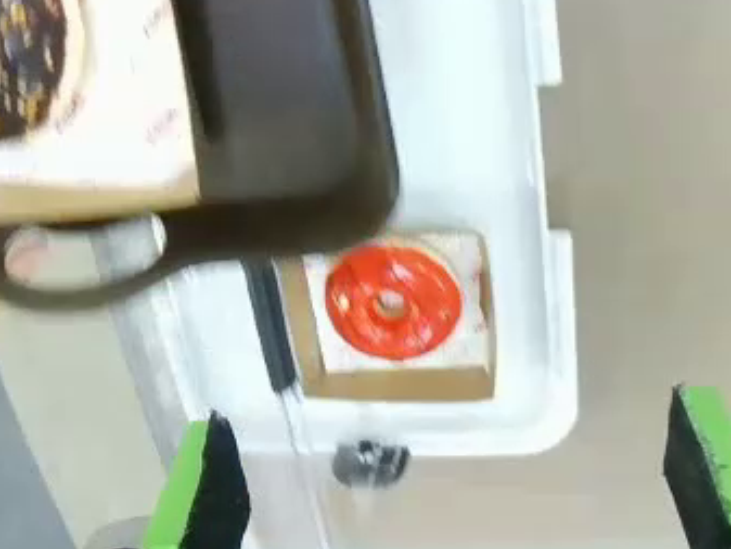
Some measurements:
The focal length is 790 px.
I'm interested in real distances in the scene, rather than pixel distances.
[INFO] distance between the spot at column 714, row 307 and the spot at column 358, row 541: 367 mm
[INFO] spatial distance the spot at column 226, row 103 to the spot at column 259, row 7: 38 mm
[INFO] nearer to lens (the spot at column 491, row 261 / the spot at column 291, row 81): the spot at column 291, row 81
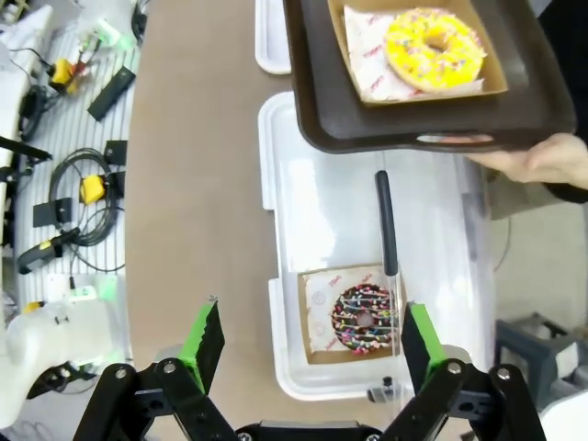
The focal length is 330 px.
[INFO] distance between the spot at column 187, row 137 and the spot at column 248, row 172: 125 mm
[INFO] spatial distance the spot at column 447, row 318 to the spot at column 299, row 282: 226 mm
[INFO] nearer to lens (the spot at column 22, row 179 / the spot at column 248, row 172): the spot at column 248, row 172
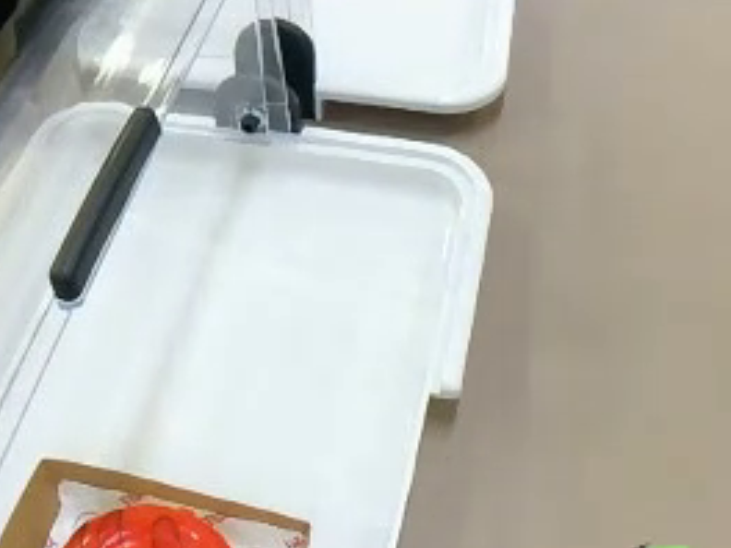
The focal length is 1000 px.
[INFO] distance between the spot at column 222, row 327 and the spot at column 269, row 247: 64 mm
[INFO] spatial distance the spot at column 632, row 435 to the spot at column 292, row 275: 215 mm
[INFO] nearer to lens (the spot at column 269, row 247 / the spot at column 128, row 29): the spot at column 128, row 29
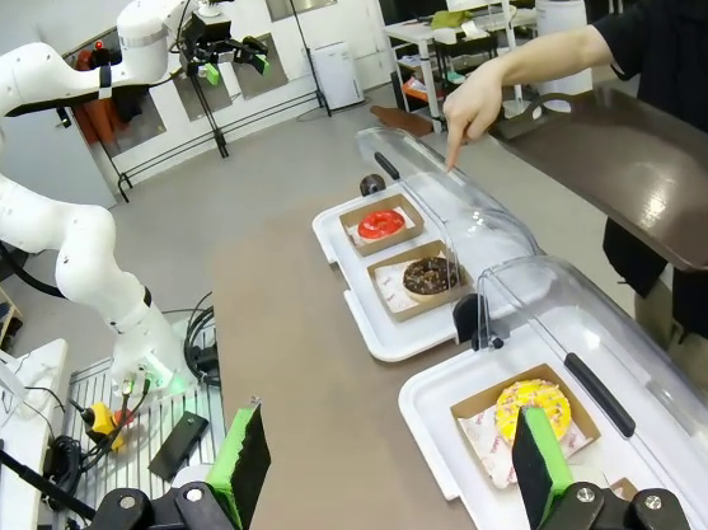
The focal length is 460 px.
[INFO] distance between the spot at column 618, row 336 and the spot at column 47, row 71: 977 mm
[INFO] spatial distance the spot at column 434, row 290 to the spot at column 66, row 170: 3570 mm
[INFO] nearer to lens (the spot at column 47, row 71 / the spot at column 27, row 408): the spot at column 47, row 71
